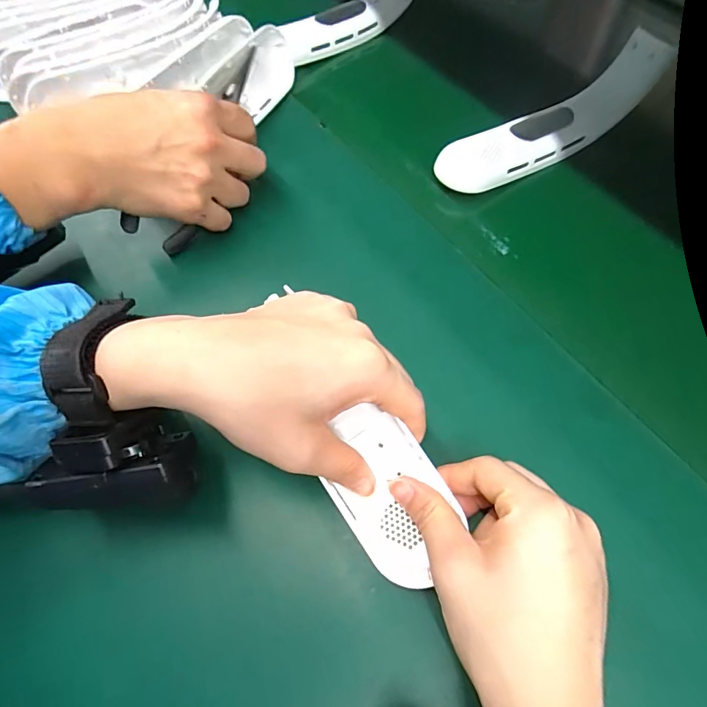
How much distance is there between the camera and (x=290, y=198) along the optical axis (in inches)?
14.70

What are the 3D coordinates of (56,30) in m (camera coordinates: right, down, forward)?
(-0.275, -0.299, 0.420)

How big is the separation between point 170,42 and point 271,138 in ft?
0.40

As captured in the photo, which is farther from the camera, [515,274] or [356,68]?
[356,68]

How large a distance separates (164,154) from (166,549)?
0.24m

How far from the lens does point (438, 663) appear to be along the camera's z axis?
0.725 ft

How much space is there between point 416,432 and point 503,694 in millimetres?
111

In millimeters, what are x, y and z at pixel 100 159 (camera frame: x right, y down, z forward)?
(-152, -116, 273)

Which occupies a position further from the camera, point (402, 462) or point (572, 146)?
point (572, 146)

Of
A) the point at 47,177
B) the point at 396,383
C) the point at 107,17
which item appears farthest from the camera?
the point at 107,17

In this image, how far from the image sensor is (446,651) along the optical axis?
0.730 ft

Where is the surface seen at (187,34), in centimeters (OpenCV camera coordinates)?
(-14.7, -28.3, 40.3)

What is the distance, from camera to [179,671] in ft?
0.83

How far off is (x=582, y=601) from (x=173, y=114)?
33.7cm

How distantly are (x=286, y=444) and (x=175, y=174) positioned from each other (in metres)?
0.20

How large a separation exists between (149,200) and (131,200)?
11 mm

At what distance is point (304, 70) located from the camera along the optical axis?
18.38 inches

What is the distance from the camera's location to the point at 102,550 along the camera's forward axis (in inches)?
10.49

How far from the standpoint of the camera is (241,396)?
0.19m

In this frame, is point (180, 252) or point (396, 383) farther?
point (180, 252)

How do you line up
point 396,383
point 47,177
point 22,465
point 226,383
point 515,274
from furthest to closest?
point 515,274 > point 47,177 > point 22,465 > point 396,383 > point 226,383

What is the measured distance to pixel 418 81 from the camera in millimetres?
448

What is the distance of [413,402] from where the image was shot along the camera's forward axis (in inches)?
8.62
